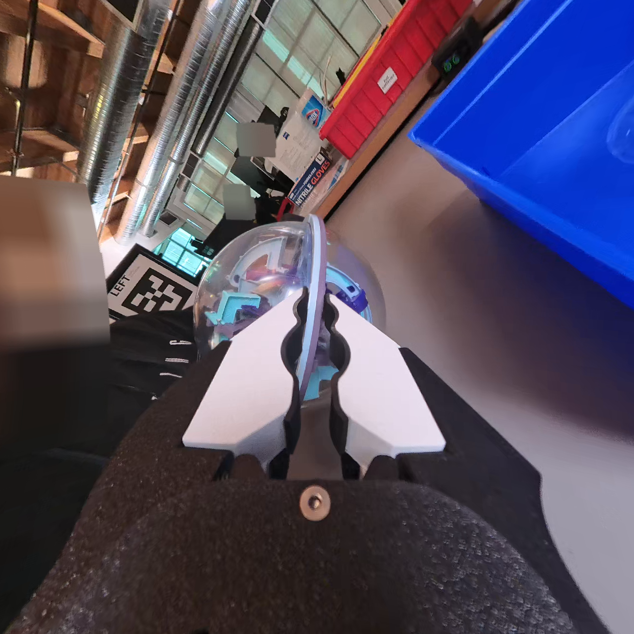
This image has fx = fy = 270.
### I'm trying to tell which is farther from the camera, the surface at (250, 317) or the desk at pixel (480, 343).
The desk at pixel (480, 343).

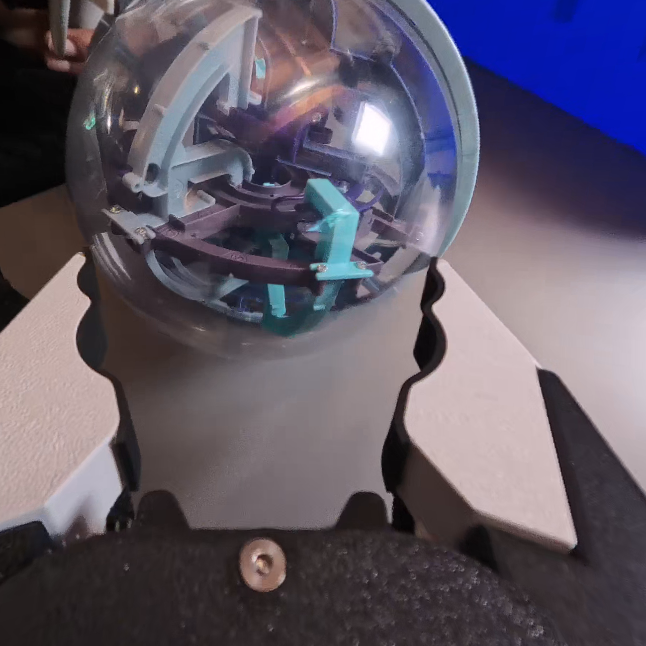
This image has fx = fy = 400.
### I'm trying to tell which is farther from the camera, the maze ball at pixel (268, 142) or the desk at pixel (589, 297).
The desk.

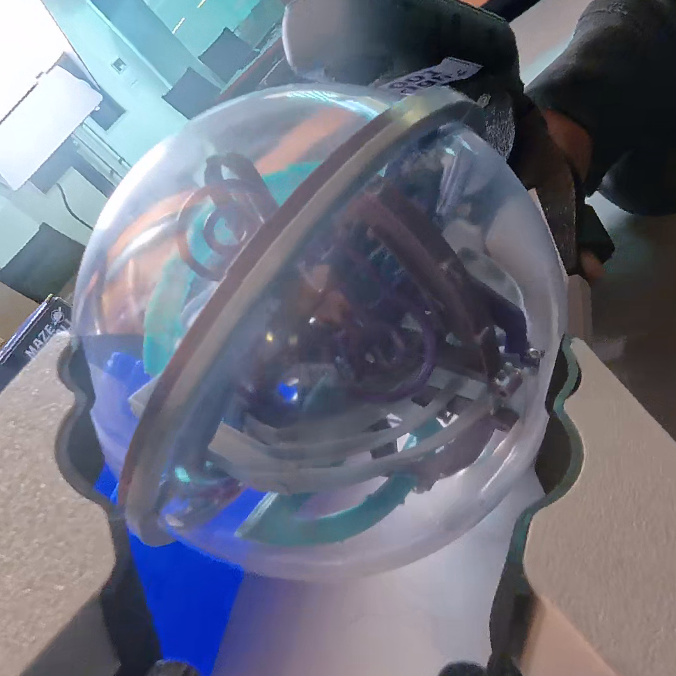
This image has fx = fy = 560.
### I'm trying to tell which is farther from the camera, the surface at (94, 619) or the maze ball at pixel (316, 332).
The maze ball at pixel (316, 332).

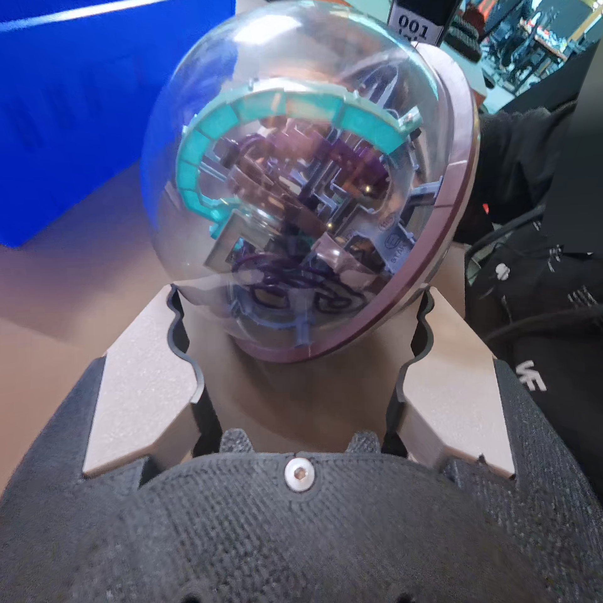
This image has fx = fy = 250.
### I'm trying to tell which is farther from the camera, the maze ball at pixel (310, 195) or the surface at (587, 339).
The surface at (587, 339).

